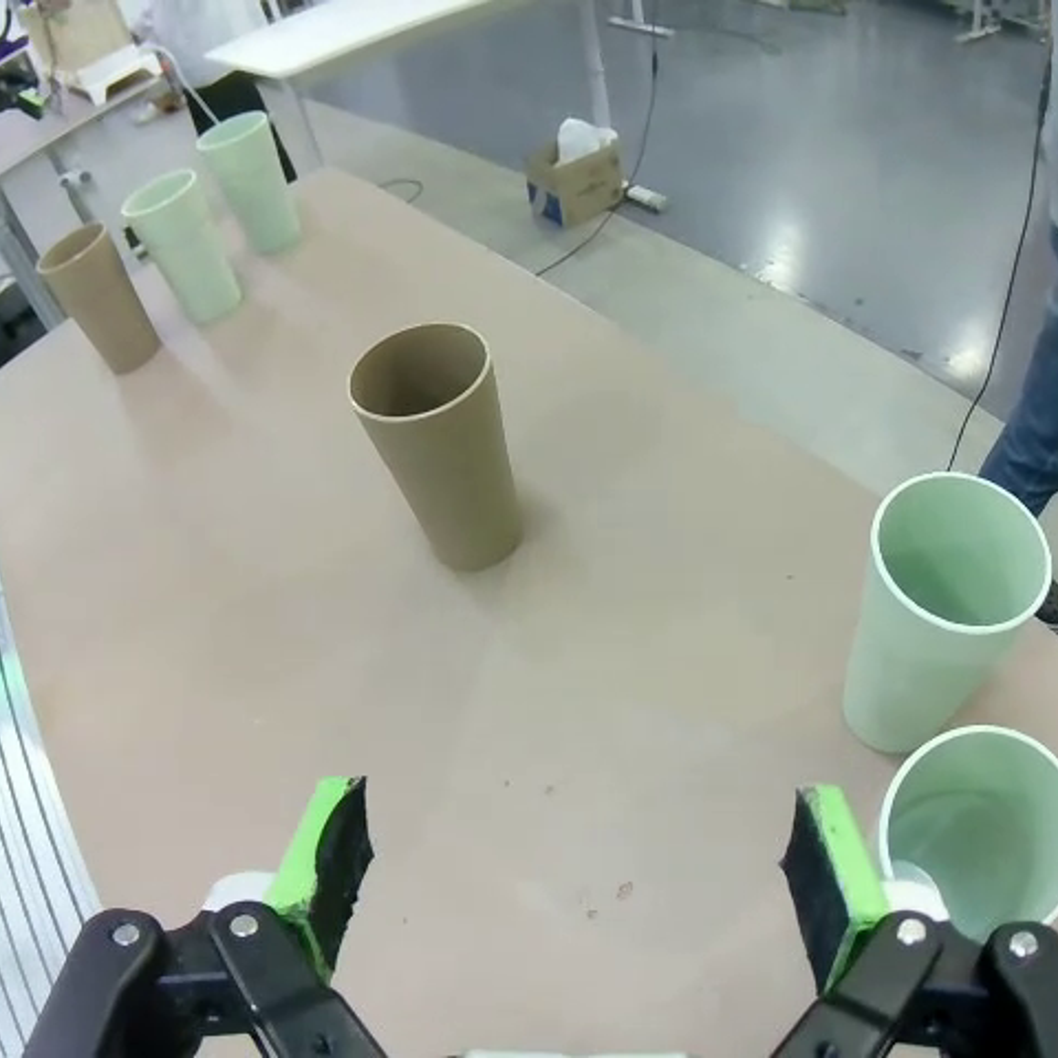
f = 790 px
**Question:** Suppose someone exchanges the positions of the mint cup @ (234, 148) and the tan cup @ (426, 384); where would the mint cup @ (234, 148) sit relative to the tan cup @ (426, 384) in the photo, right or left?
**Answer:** right

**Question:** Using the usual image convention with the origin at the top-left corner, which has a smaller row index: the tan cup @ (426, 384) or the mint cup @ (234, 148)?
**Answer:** the mint cup

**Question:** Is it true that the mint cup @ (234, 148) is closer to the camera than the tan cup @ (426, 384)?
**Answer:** no

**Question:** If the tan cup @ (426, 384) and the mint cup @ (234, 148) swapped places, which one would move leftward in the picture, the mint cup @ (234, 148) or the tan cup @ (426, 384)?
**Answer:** the tan cup

